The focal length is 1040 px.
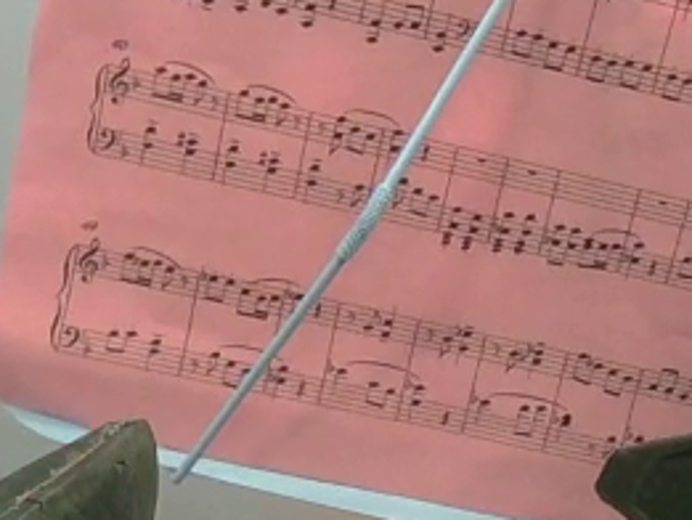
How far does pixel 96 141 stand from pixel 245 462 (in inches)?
3.63

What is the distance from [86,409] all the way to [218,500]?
593 millimetres

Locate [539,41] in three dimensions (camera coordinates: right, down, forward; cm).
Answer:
(4.9, -5.5, 26.2)

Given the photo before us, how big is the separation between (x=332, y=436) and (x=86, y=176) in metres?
0.094

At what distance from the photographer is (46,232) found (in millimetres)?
282

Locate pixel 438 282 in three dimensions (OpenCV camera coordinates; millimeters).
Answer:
(25, 6, 277)

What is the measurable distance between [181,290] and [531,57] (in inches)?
4.30

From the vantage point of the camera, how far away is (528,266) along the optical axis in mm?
275

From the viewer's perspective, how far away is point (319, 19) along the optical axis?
0.875ft

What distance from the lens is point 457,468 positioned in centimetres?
28.2

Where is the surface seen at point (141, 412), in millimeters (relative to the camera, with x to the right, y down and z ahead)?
(-54, 41, 281)

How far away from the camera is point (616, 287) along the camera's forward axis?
274mm

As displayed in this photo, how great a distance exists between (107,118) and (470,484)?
137 millimetres

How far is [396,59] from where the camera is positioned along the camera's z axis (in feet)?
0.875

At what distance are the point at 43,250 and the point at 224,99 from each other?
62 mm

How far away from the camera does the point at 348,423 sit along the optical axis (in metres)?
0.281

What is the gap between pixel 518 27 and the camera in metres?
0.262

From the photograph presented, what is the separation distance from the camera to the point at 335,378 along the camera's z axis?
11.03 inches
